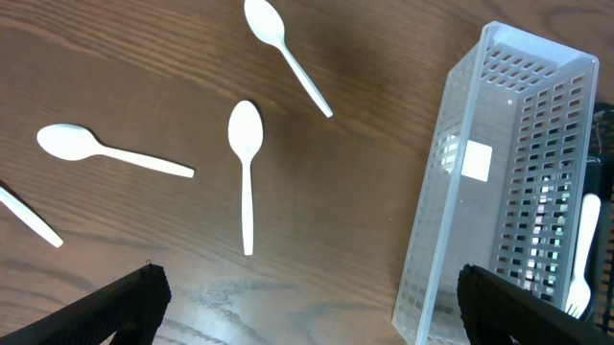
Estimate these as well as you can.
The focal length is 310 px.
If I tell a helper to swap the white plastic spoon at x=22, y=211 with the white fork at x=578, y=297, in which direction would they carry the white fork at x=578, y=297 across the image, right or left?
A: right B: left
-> B: left
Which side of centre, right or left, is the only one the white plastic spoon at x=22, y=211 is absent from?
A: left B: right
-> B: right
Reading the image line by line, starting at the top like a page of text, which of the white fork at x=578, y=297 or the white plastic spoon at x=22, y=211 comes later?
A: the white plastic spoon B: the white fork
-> B: the white fork
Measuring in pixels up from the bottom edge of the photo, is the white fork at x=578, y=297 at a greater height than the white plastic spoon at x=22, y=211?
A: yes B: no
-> B: no
